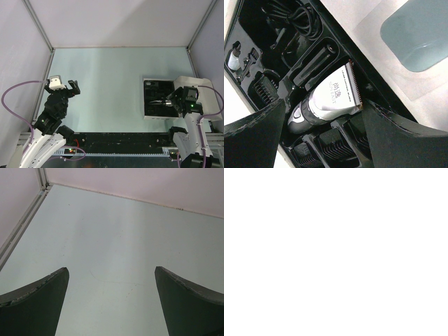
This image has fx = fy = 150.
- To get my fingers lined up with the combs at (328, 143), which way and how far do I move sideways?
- 0.3 inches right
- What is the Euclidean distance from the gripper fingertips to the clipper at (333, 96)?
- About 0.7 inches
